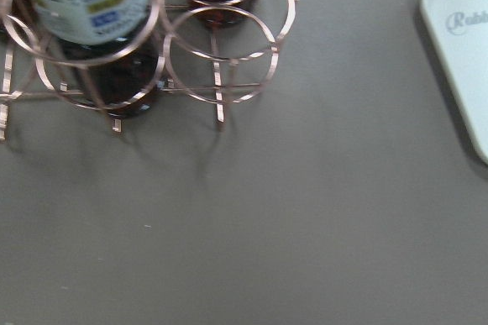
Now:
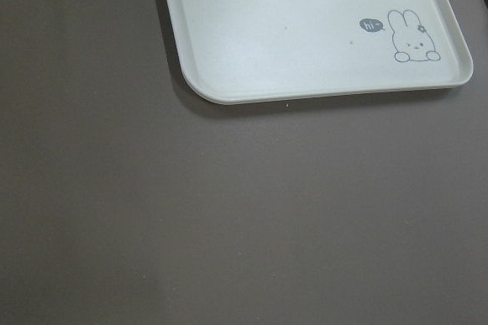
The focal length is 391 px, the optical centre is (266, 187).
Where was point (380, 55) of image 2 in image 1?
out of view
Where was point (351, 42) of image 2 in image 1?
out of view
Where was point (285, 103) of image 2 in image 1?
out of view
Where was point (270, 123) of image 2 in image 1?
out of view
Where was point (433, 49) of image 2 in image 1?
out of view
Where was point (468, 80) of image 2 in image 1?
out of view
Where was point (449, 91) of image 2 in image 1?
out of view
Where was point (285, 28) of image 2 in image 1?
out of view
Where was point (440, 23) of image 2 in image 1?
out of view
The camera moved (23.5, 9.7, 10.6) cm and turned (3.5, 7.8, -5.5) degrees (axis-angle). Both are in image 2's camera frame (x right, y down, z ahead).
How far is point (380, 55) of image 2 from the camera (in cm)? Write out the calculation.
Match in image 1: out of view, so can't triangulate
Depth by eye ≈ 38.7 cm
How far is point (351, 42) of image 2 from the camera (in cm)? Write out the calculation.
Match in image 1: out of view, so can't triangulate
Depth by eye ≈ 38.1 cm
